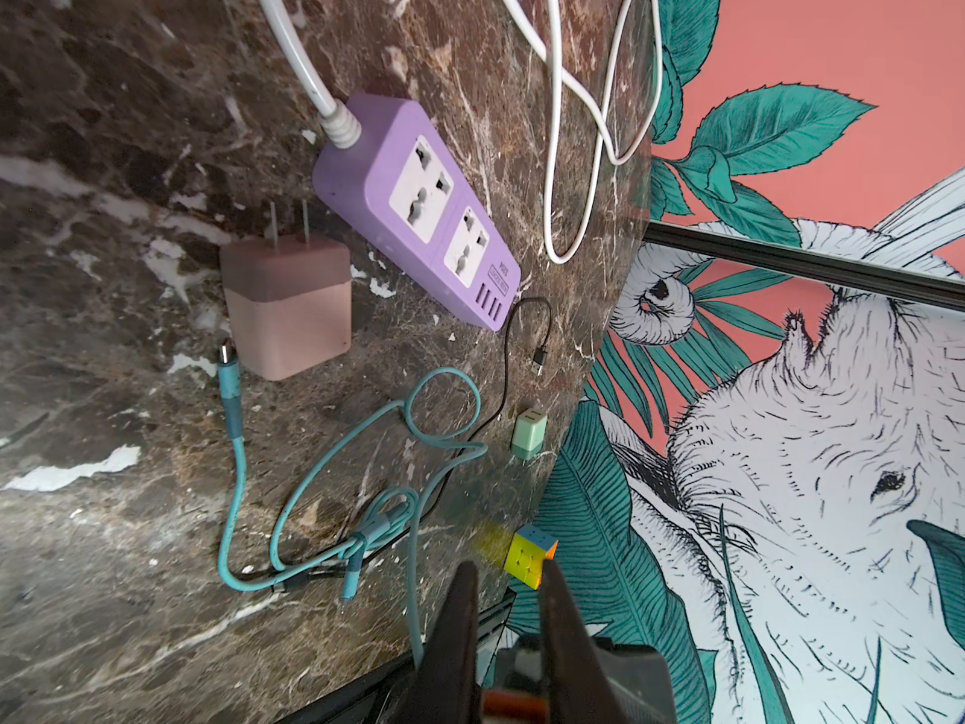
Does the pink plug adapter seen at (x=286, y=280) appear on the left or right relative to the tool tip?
left
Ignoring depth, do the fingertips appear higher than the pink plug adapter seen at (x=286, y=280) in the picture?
no
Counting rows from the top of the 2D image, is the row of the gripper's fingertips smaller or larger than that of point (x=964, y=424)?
larger
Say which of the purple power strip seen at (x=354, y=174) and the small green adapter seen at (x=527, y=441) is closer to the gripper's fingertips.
purple power strip
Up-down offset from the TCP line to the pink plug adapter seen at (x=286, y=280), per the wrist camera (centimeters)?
up: 4.3
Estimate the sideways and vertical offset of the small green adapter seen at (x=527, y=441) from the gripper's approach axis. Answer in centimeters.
right: 2.4, then down: 21.3
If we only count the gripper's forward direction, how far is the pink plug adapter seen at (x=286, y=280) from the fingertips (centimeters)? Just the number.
7.9
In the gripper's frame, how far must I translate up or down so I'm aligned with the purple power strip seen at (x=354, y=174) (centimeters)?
up: 7.4
